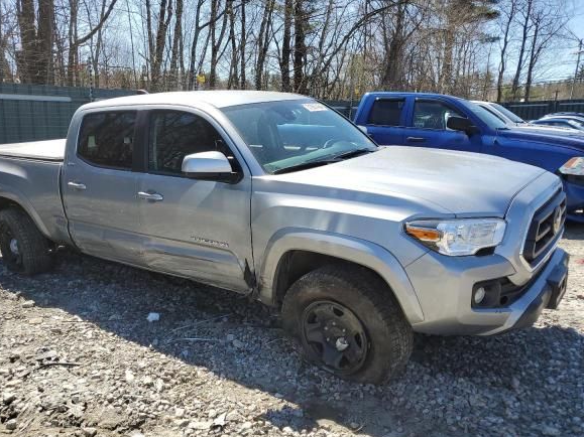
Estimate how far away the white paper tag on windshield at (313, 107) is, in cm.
452.7
